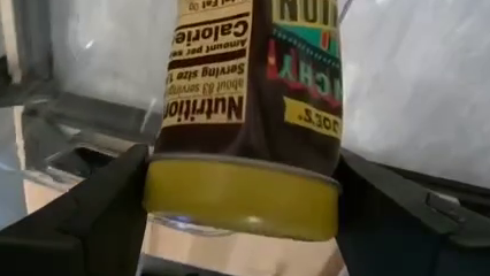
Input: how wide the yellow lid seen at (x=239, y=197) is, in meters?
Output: 0.014 meters
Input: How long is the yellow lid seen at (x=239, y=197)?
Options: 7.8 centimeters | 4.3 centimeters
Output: 4.3 centimeters
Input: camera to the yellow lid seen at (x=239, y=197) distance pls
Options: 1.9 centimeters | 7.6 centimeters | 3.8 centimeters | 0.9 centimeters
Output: 7.6 centimeters
